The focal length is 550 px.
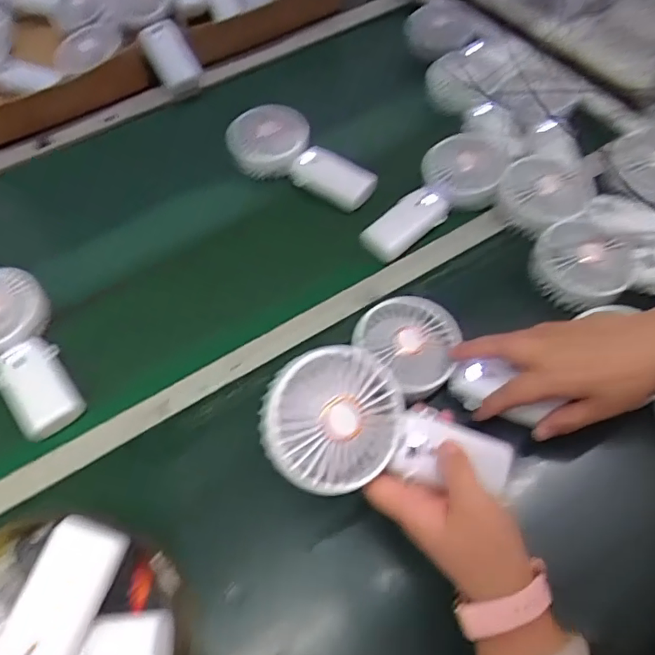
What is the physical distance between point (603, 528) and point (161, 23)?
773 millimetres

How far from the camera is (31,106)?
0.69m

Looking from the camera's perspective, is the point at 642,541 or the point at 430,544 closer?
the point at 430,544

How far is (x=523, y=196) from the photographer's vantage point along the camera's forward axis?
21.34 inches

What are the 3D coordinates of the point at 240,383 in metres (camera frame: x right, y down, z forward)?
(-0.080, 0.051, 0.501)

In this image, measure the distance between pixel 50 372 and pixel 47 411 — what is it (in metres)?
0.04

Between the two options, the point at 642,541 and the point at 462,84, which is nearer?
the point at 642,541

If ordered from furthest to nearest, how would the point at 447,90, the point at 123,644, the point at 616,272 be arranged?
the point at 447,90, the point at 616,272, the point at 123,644

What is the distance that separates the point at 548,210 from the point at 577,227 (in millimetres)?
33

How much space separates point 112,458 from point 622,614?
48.2 centimetres

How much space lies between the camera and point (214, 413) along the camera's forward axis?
484mm

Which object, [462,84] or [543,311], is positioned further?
[462,84]

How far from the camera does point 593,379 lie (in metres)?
0.40

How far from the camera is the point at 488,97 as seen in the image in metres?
0.64

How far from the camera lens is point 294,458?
33.0 cm

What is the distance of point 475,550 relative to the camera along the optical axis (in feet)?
1.13

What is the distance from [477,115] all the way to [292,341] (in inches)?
13.74

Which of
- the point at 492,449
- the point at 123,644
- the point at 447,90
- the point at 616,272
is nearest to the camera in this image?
the point at 123,644

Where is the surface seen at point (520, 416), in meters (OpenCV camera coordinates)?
(0.160, 0.074, 0.451)

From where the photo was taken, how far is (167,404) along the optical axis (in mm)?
497

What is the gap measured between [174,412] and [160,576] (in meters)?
0.15

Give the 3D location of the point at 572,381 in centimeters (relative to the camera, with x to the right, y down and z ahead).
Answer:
(18.4, 4.0, 40.9)

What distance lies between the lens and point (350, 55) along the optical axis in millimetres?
794
